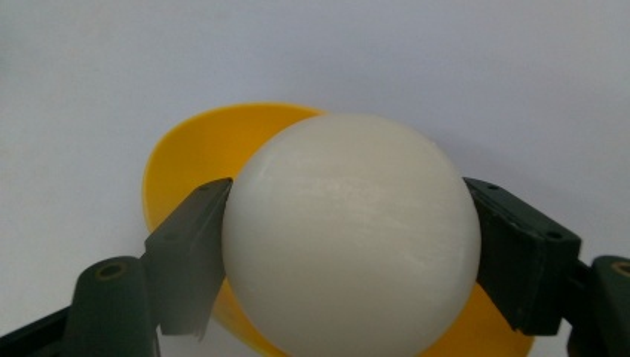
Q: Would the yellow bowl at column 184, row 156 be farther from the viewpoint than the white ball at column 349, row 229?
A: Yes.
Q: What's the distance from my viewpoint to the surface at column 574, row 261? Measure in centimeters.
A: I'd say 6 centimeters.
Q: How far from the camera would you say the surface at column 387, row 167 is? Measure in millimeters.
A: The depth is 71 millimeters.
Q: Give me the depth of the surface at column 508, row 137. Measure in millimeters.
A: The camera is 163 millimeters from the surface at column 508, row 137.
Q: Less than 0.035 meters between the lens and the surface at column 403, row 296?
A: No.
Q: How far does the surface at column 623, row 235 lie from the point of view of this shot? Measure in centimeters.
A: The surface at column 623, row 235 sits about 14 centimeters away.
